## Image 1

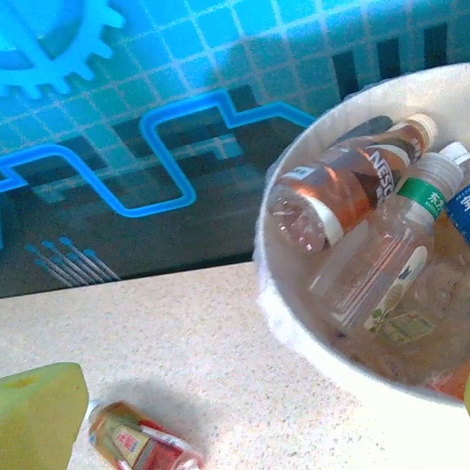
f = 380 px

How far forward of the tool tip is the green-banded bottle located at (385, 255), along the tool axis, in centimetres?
roughly 18.5 cm
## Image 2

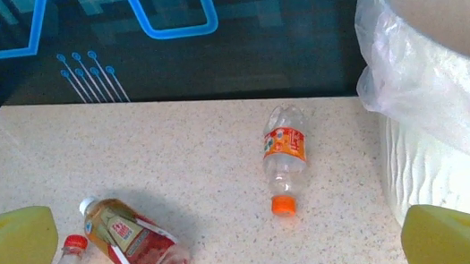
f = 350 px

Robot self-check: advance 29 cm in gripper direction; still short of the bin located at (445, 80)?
no
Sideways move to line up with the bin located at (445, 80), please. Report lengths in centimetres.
right: 12.8 cm
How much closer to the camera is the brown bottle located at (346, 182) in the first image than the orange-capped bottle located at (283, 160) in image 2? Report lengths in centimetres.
21.3 cm
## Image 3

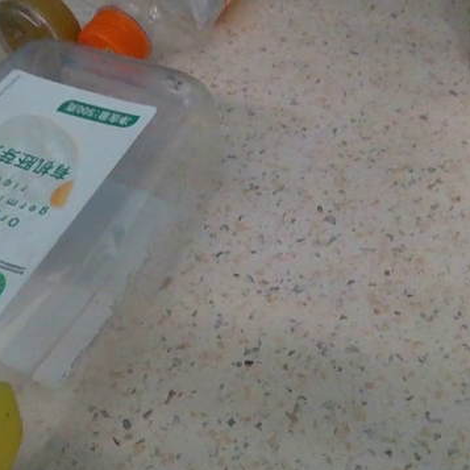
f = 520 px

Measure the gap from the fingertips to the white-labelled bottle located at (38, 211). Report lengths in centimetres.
roughly 9.4 cm
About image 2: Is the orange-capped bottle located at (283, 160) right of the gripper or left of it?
right
